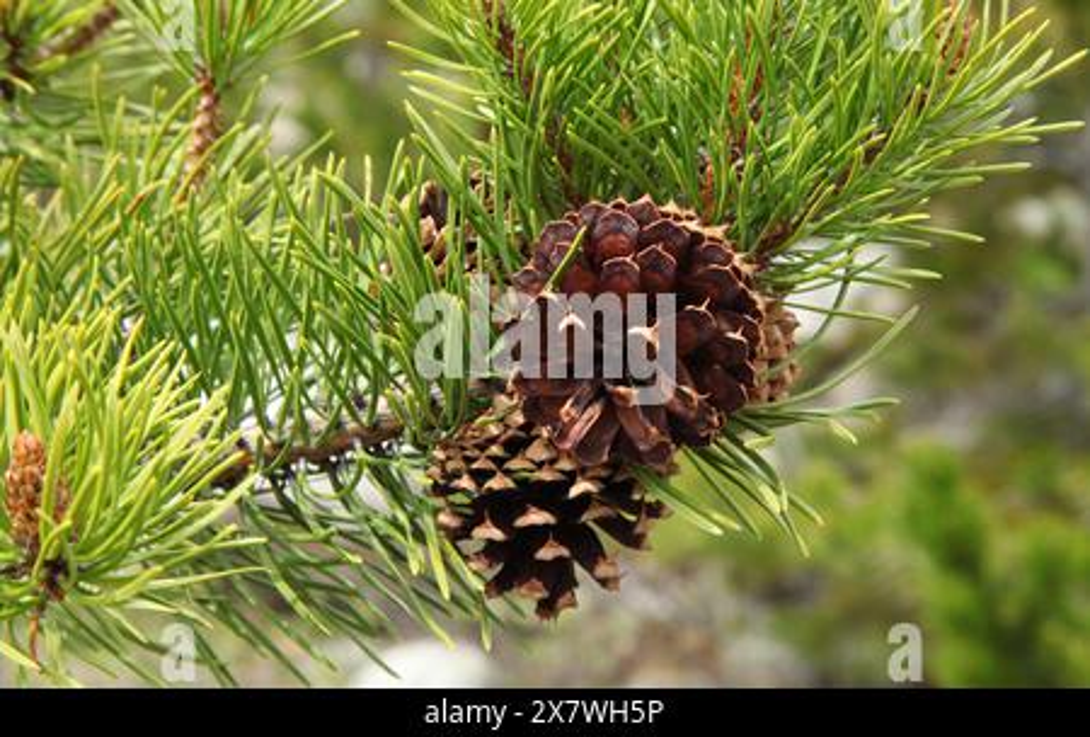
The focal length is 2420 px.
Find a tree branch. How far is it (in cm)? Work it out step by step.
Position in the image: (311, 452)
Opposite edges: (216, 478), (403, 427)
Apparent size = √((403 - 216)² + (478 - 427)²) = 194 px
True size ≈ 3.5 cm
Depth = focal length · true size / apparent size = 2420 · 3.5 / 194 = 43.7 cm
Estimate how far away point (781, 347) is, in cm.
42.6
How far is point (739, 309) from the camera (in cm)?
39.5
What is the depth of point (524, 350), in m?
0.39
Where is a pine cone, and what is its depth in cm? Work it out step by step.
Position in the image: (698, 333)
Opposite edges: (640, 461), (652, 202)
Apparent size = √((652 - 640)² + (461 - 202)²) = 259 px
True size ≈ 4.2 cm
Depth = focal length · true size / apparent size = 2420 · 4.2 / 259 = 39.2 cm
